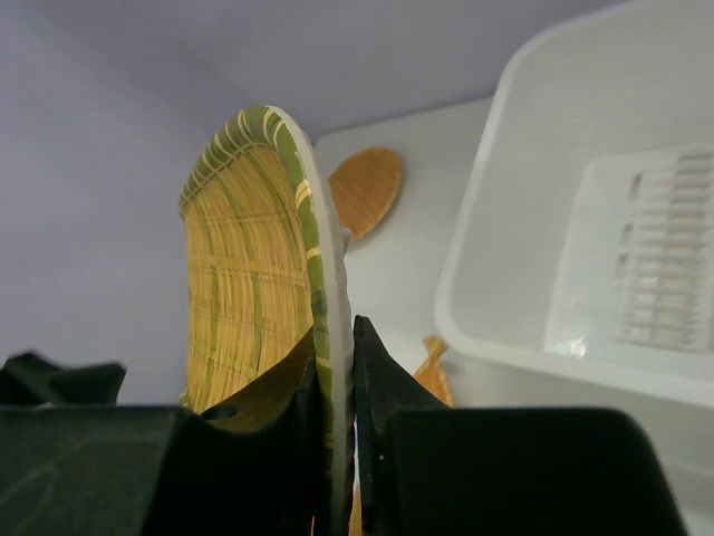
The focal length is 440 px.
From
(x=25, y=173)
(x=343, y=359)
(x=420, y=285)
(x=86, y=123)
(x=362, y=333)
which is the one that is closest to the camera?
(x=343, y=359)

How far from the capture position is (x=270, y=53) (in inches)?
28.19

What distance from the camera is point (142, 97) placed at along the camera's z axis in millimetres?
732

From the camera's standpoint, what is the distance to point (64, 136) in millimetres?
659

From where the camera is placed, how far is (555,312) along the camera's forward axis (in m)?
0.399

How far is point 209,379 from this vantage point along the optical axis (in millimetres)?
245

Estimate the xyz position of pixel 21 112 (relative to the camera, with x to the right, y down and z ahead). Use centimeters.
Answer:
(-48.2, -22.7, 62.3)

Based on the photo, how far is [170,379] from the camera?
2.606 ft

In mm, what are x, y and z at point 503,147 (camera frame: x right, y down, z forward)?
(116, -99, 353)

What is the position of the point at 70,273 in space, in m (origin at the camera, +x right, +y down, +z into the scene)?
(-0.447, 0.003, 0.677)

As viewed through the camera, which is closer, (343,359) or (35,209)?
(343,359)

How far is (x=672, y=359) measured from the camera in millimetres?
326

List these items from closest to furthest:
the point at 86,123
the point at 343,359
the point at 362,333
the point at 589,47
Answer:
the point at 343,359, the point at 362,333, the point at 589,47, the point at 86,123

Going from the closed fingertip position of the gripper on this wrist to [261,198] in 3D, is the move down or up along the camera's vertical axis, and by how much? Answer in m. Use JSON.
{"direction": "up", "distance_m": 0.050}

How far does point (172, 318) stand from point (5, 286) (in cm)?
24.8

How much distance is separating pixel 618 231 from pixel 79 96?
755mm

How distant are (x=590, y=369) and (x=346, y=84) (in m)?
0.626

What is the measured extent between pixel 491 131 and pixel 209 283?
0.800 feet

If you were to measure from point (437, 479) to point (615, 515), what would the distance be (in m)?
0.012

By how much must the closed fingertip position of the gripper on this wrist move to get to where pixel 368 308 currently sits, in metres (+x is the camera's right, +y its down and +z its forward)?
(0.018, 0.031, 0.438)

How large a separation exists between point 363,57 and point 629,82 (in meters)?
0.398

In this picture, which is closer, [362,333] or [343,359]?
[343,359]

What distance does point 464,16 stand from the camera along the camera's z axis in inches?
20.57

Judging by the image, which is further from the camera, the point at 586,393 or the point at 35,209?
the point at 35,209

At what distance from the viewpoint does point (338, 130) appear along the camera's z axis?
2.794ft

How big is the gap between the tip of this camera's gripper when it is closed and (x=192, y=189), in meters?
0.138

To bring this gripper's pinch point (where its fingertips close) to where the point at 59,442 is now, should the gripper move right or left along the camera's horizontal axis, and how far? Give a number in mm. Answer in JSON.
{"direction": "left", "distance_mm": 17}
